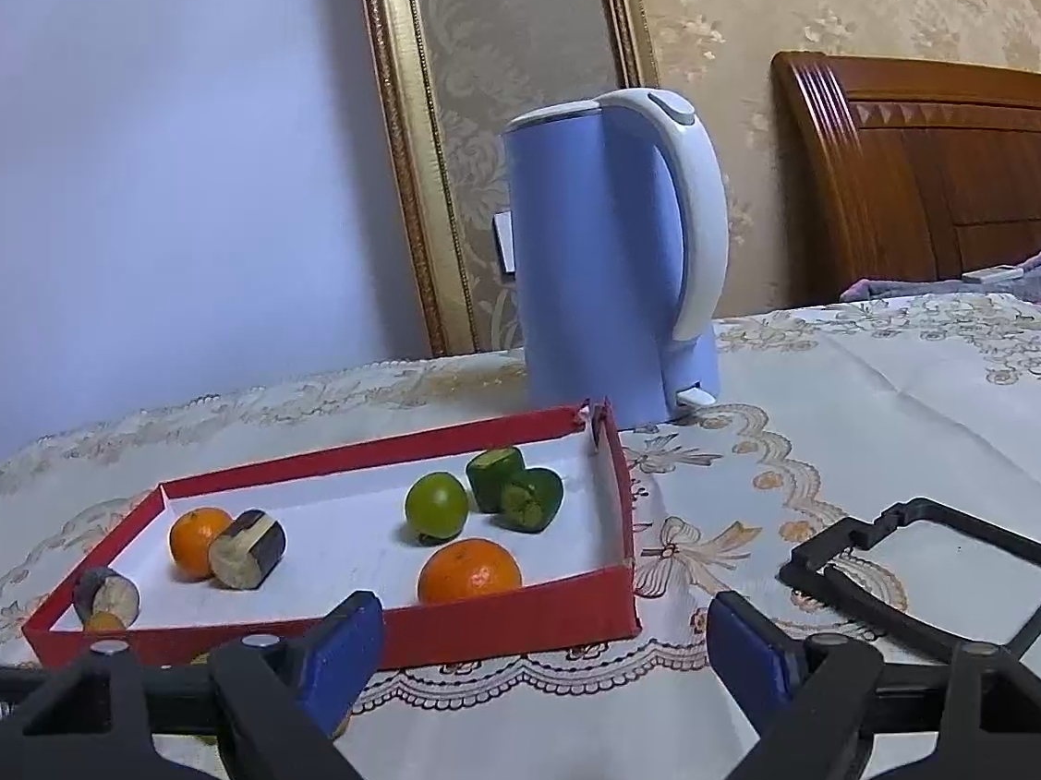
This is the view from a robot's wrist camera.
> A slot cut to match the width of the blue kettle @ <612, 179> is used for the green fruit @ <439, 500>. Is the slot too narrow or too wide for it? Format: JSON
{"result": "too wide"}
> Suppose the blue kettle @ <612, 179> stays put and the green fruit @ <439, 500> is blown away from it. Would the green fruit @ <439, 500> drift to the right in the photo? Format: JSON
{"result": "no"}
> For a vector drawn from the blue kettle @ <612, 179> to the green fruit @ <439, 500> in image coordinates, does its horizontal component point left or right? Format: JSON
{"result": "left"}
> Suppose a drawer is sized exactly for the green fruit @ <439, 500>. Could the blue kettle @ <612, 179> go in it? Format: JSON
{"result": "no"}
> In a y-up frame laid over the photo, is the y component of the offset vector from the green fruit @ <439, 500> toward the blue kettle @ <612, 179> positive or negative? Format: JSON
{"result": "positive"}
